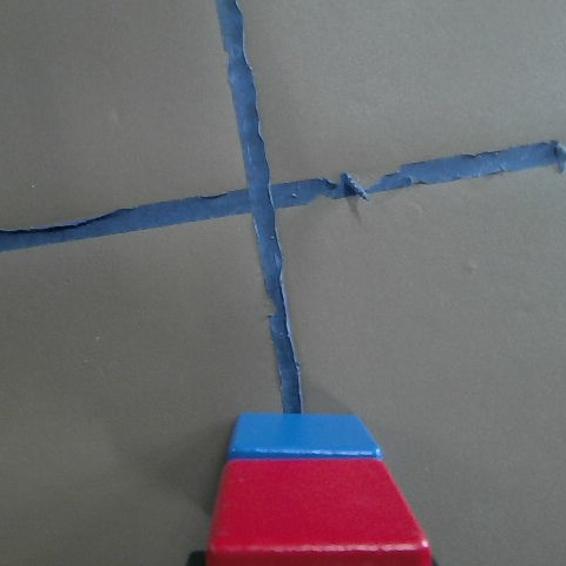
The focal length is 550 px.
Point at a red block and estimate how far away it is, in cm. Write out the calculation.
Location: (328, 512)
Edges: (215, 512), (412, 512)
Size in pixels = 412 − 215 = 197 px
True size ≈ 5.0 cm
Depth = focal length × true size ÷ size in pixels = 550 × 5.0 ÷ 197 = 14.0 cm
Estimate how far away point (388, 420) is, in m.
0.225
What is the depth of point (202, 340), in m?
0.223
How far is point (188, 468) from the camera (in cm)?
22.2
